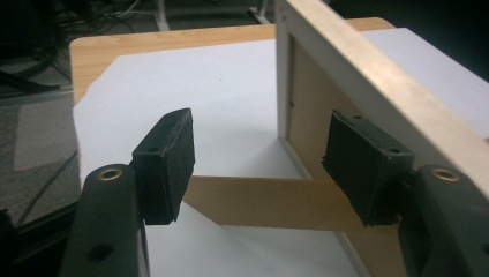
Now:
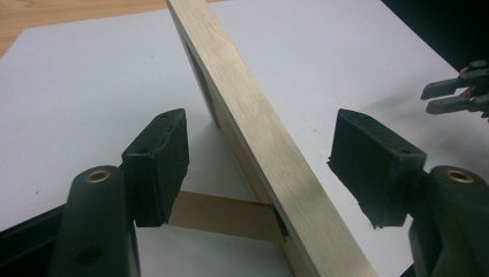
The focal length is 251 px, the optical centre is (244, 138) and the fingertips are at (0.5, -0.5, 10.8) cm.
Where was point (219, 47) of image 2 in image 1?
[341, 30]
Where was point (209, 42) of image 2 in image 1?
[330, 26]
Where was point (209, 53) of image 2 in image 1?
[333, 34]
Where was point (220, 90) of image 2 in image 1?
[352, 59]
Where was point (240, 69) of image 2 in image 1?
[365, 45]
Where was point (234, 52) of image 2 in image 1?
[356, 33]
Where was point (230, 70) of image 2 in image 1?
[355, 45]
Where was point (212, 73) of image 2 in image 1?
[340, 47]
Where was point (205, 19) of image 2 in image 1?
[323, 11]
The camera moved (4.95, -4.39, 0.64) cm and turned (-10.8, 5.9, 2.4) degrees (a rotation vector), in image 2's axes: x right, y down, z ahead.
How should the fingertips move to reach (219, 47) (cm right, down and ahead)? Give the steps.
In image 1: (341, 30)
Lens distortion: small
With the camera's turn undone = (341, 30) rotated by (10.8, -5.9, -2.4) degrees = (315, -31)
Disparity in x = 315 − 219 = 96 px
Pixels from centre = 315 − 244 = 71 px
Depth = (focal length × move right − pixels from centre × move ahead) ÷ disparity = (251 × 4.95 − 71 × 0.64) ÷ 96 = (1242.45 − 45.44) ÷ 96 = 1197.01 ÷ 96 = 12.5 cm
Right of the camera = (x − centre x) × depth ÷ focal length = (219 − 244) × 12.5 ÷ 251 = -1.2 cm
Down from the camera = (y − centre y) × depth ÷ focal length = (47 − 138) × 12.5 ÷ 251 = -4.5 cm
Offset = (right, down, depth) − fingertips = (-1.2, -4.5, 12.5) − (0.5, -0.5, 10.8) = (-1.7, -4.0, 1.7) cm
Between the fingers? no
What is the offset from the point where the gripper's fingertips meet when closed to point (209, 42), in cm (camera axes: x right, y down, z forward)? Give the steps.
In image 1: (330, 26)
Lens distortion: small
With the camera's turn undone = (330, 26) rotated by (10.8, -5.9, -2.4) degrees = (304, -36)
Disparity in x = 304 − 209 = 95 px
Pixels from centre = 304 − 244 = 60 px
Depth = (focal length × move right − pixels from centre × move ahead) ÷ disparity = (251 × 4.95 − 60 × 0.64) ÷ 95 = (1242.45 − 38.4) ÷ 95 = 1204.05 ÷ 95 = 12.7 cm
Right of the camera = (x − centre x) × depth ÷ focal length = (209 − 244) × 12.7 ÷ 251 = -1.8 cm
Down from the camera = (y − centre y) × depth ÷ focal length = (42 − 138) × 12.7 ÷ 251 = -4.9 cm
Offset = (right, down, depth) − fingertips = (-1.8, -4.9, 12.7) − (0.5, -0.5, 10.8) = (-2.3, -4.4, 1.9) cm
Between the fingers? no
